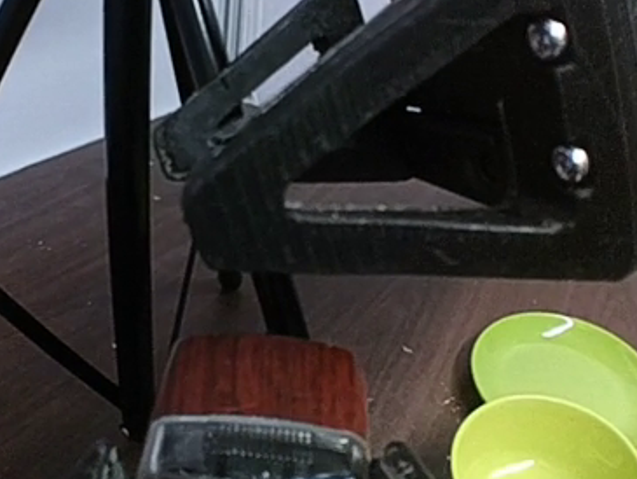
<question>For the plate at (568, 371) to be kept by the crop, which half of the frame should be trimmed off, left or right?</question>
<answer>left</answer>
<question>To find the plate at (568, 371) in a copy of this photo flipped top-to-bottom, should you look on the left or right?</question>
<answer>right</answer>
